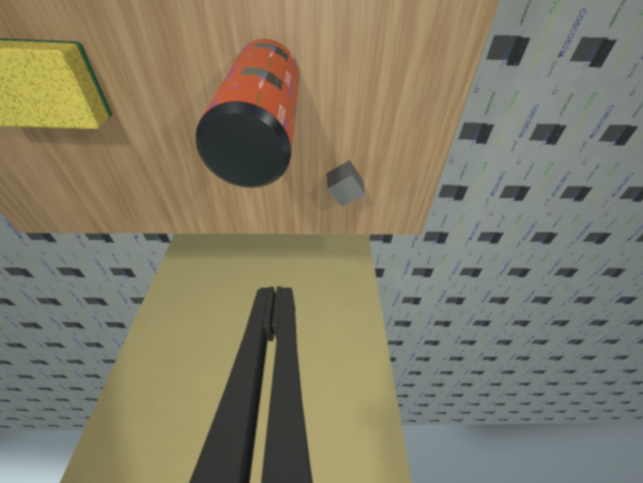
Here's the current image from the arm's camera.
Assess if the can near (252,117) is at a larger distance from the camera than the spot at pixel (529,250). no
The spot at pixel (75,1): less than 50 centimetres from camera? yes
Between the block near (346,184) and the spot at pixel (75,1), how far is it? Write numbers in words. twenty-five centimetres
what is distance of the block near (346,184) to the camera
Write numbers in words. thirty-two centimetres
which is nearer, the spot at pixel (269,216) or the sponge near (47,85) the sponge near (47,85)
What is the distance between the camera and the spot at pixel (294,186)? Write numbers in words. thirty-five centimetres
Compared with the spot at pixel (94,325), is the spot at pixel (587,142) farther from the camera? no
Checking: how far is the can near (252,117) from the sponge near (47,85)? Write numbers in words. twenty-one centimetres
